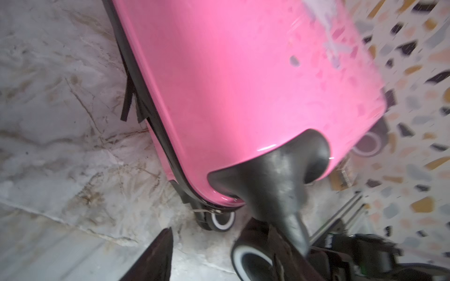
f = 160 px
Input: How far should the hand move laterally to line up with the black wheel at (221, 223)? Report lengths in m. Return JSON. Positive means right.
Output: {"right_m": -0.002}
Input: Compute the distance along the gripper's forward axis from the finger tips to the black wheel at (221, 223). Report lengths in m. Return JSON.
Output: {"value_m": 0.107}
